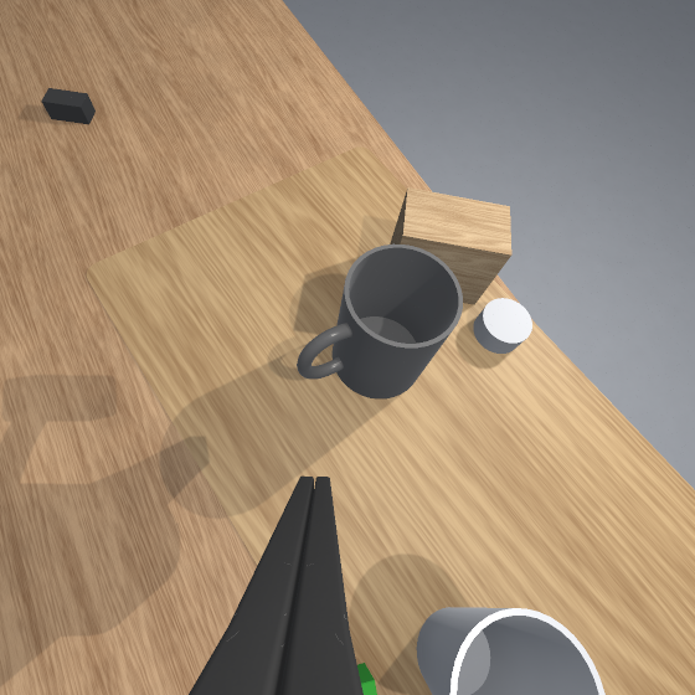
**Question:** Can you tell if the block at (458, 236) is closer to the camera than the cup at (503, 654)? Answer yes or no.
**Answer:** No

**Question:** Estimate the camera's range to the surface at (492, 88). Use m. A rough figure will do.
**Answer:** Close to 1.70 metres.

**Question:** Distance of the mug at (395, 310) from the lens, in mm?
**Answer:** Roughly 366 millimetres.

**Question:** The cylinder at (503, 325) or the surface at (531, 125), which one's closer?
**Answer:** That would be the cylinder at (503, 325).

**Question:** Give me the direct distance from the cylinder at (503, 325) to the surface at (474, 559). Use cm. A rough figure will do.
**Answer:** 19 centimetres

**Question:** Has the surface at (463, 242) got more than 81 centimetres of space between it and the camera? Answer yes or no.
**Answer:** No

